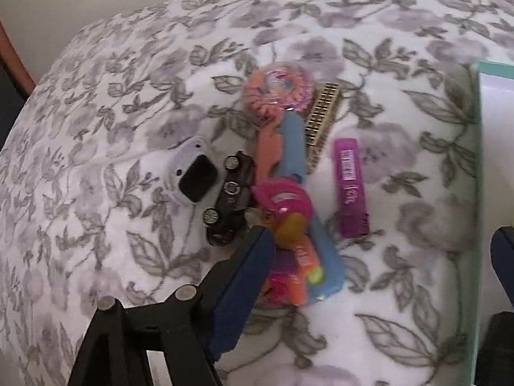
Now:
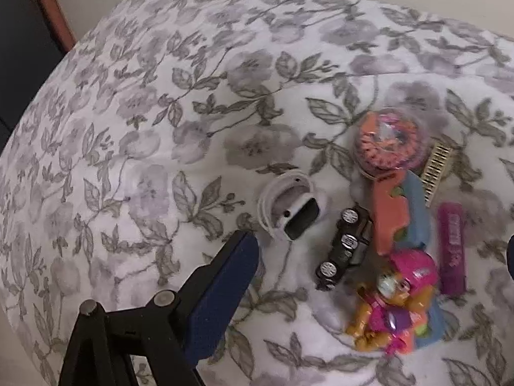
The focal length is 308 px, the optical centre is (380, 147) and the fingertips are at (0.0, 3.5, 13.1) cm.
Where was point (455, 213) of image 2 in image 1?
[348, 149]
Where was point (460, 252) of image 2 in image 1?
[357, 187]
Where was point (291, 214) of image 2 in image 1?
[183, 172]
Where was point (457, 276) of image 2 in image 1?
[355, 214]
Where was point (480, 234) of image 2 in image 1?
[384, 168]
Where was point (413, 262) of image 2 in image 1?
[274, 189]
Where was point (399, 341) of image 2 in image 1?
[282, 287]
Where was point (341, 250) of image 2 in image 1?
[224, 198]
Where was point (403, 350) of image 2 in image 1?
[289, 298]
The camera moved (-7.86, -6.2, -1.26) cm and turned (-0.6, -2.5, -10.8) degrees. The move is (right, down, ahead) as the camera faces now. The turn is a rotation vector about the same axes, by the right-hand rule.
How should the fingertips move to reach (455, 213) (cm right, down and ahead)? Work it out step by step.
Match in image 1: (348, 149)
Lens distortion: small
Corrected for the turn = (348, 149) rotated by (0.6, 2.5, 10.8) degrees = (362, 141)
Disparity in x = 362 − 455 = -93 px
Pixels from centre = 362 − 380 = -18 px
Depth = (focal length × move right − pixels from centre × move ahead) / disparity = (308 × (-7.86) − (-18) × (-1.26)) / (-93) = (-2420.88 − 22.68) / (-93) = -2443.56 / (-93) = 26.3 cm
Right of the camera ≈ 6.6 cm
Down from the camera ≈ 5.8 cm
Offset = (right, down, depth) − fingertips = (6.6, 5.8, 26.3) − (0.0, 3.5, 13.1) = (6.6, 2.3, 13.2) cm
Would closing now pinch that exact spot? no
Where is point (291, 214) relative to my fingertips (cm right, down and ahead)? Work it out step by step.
Match in image 1: (183, 172)
Lens distortion: too large to triangulate
Depth by eye ≈ 22.5 cm
Right of the camera ≈ -6.8 cm
Down from the camera ≈ 5.1 cm
Offset = (right, down, depth) − fingertips = (-6.8, 5.1, 22.5) − (0.0, 3.5, 13.1) = (-6.8, 1.6, 9.4) cm
Would closing now pinch that exact spot? no
